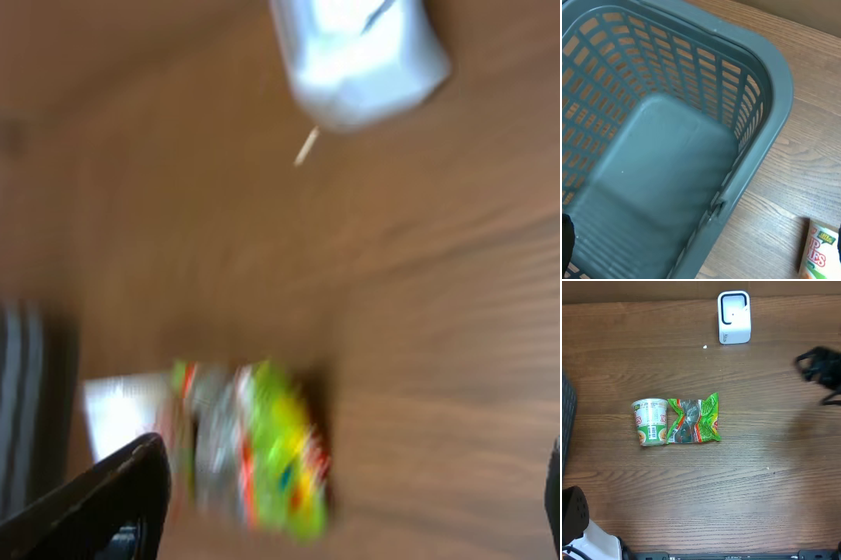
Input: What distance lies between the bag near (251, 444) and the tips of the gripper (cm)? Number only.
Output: 28
